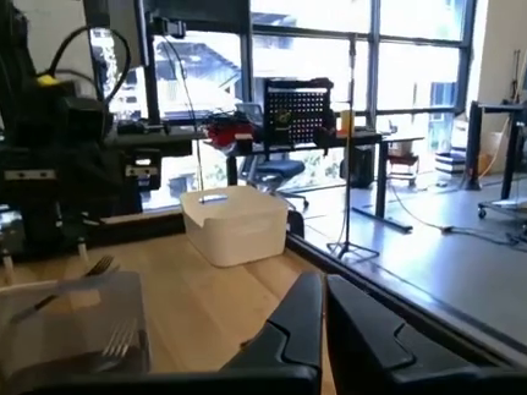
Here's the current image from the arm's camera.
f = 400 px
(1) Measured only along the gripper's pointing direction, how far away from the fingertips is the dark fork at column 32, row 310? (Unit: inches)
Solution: Along where the gripper points, the separation between its tips and the dark fork at column 32, row 310 is 9 inches.
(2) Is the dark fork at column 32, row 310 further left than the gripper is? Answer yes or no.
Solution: yes
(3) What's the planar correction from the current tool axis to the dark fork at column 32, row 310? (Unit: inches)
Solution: To line the gripper up with the dark fork at column 32, row 310 in its own frame, it should move 10 inches left and 6 inches down.
